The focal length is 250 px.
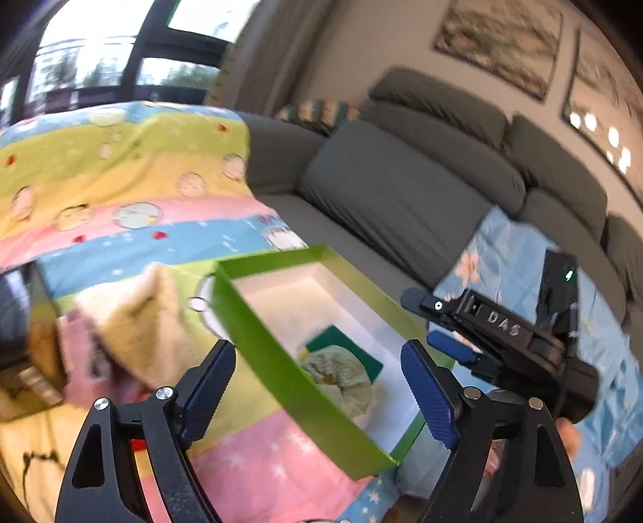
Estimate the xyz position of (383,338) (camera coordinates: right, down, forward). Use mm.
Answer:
(101, 97, 366)

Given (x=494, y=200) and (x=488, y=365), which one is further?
(x=494, y=200)

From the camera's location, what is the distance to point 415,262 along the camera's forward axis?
630 mm

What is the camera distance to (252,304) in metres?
0.329

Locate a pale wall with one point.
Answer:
(346, 44)

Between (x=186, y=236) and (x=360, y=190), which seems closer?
(x=186, y=236)

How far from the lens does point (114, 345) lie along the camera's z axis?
14.4 cm

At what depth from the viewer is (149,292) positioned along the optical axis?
20.0 centimetres

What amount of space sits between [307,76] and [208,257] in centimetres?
128.4

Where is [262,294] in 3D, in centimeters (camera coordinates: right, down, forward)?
(-8.2, 2.8, 35.3)

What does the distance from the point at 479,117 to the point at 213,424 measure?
1.086 meters

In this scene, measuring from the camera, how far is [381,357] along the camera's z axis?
0.352 m

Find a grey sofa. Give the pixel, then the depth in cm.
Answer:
(402,201), 64.7 cm

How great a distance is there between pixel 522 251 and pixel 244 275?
27.66 inches

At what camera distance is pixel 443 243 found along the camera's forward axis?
0.598 meters

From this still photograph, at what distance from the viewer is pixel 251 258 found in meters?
0.302

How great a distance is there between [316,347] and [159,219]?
0.367 metres

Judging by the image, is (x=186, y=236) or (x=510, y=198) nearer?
(x=186, y=236)

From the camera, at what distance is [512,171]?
0.608 meters
